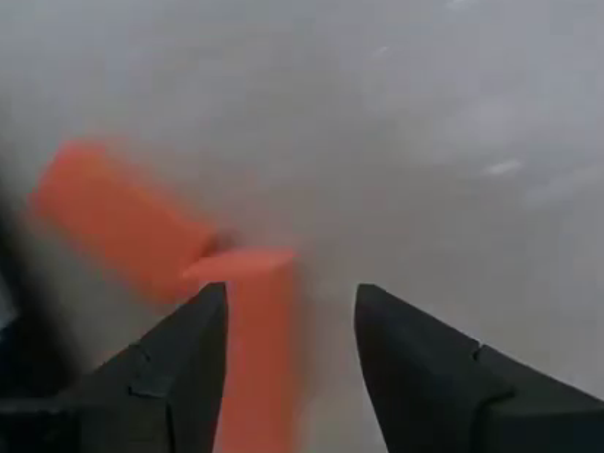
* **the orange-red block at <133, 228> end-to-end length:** 60 mm.
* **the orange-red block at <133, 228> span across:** 31 mm.
